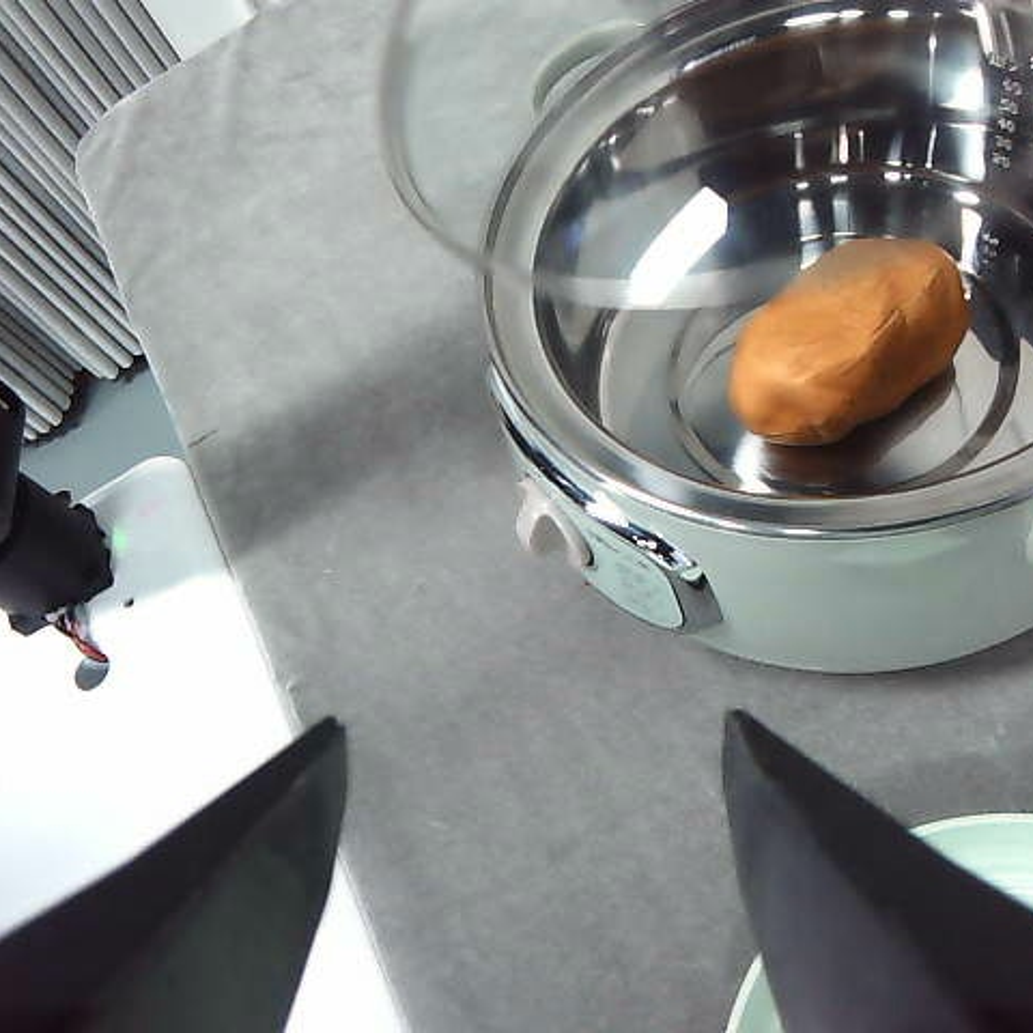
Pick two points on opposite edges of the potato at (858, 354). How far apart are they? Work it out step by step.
Physical size: about 6.0 cm
Edge pixels: (797, 278), (900, 406)
Apparent size = sqrt((900 - 797)^2 + (406 - 278)^2) = 164 px
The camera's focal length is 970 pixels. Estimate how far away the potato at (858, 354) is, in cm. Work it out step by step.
Distance from the camera = focal length * physical size / apparent size = 970 * 6.0 / 164 = 35.5 cm
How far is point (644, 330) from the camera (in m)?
0.429
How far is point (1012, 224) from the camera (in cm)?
37.4
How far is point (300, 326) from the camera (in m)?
0.552
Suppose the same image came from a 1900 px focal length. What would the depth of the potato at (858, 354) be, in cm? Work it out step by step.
Distance from the camera = focal length * physical size / apparent size = 1900 * 6.0 / 164 = 69.5 cm
